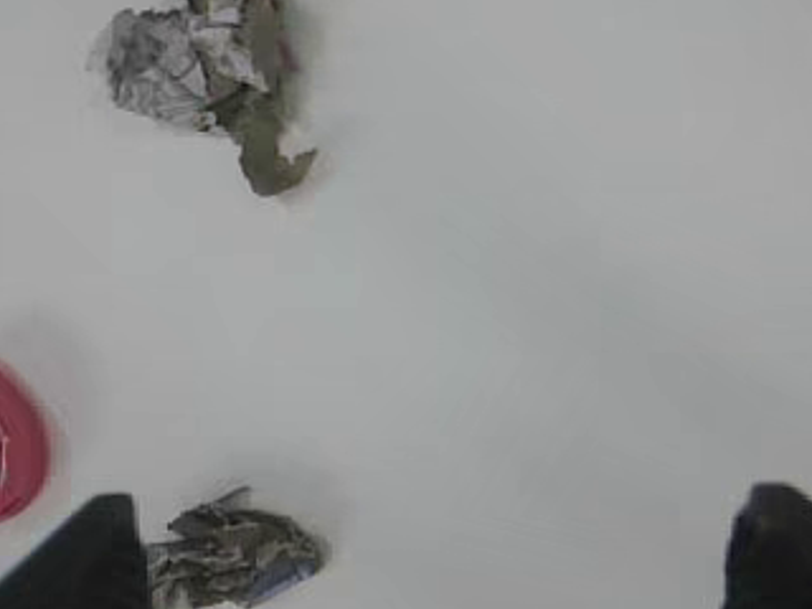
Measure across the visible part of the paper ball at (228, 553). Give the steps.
Physical span ≈ 2.8 cm
Edges: (203, 502), (254, 605)
Span in the image = √((254 - 203)² + (605 - 502)²) = 115 px
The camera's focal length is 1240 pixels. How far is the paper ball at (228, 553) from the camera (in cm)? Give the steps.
Distance from the camera = focal length · physical span / span in the image = 1240 · 2.8 / 115 = 30.2 cm
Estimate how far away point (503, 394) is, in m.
0.315
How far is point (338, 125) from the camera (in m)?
0.326
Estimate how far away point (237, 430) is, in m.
0.322
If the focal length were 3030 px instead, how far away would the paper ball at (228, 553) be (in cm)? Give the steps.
Distance from the camera = focal length · physical span / span in the image = 3030 · 2.8 / 115 = 73.8 cm
